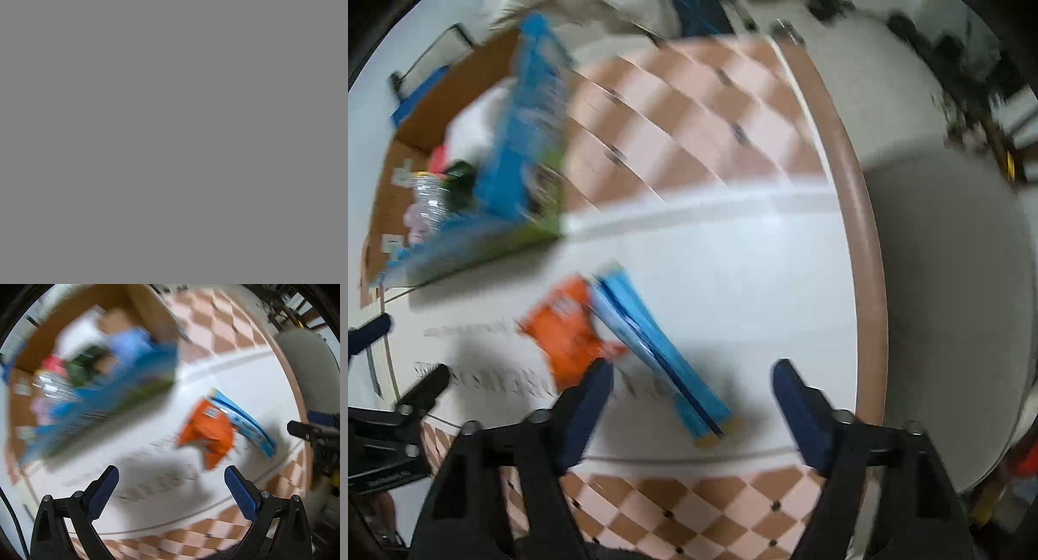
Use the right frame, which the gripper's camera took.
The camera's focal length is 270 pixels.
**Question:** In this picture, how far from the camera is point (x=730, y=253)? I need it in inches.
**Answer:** 9.8 inches

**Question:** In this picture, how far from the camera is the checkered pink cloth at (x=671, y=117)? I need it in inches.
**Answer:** 10.0 inches

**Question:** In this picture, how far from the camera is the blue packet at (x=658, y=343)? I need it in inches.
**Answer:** 9.8 inches

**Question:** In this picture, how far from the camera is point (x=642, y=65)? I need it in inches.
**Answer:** 10.1 inches

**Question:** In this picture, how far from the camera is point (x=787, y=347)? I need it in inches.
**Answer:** 9.6 inches

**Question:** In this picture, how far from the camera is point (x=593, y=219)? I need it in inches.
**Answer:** 10.2 inches

